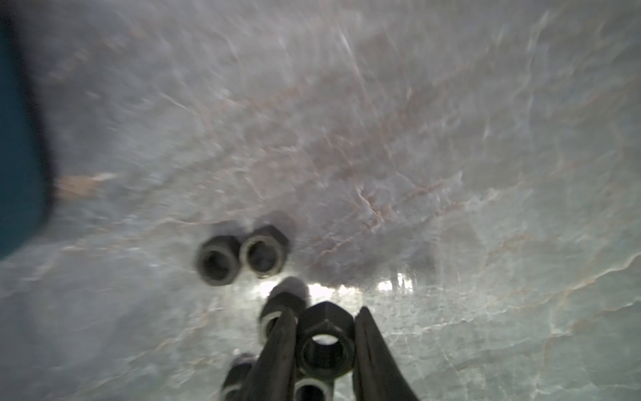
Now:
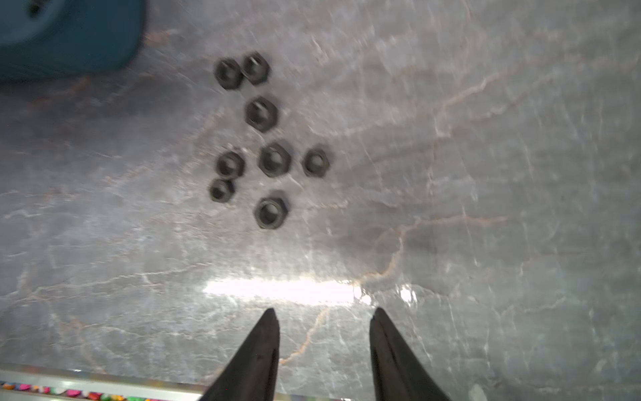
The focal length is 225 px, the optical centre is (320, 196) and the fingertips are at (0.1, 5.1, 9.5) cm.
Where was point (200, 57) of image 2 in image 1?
[165, 222]
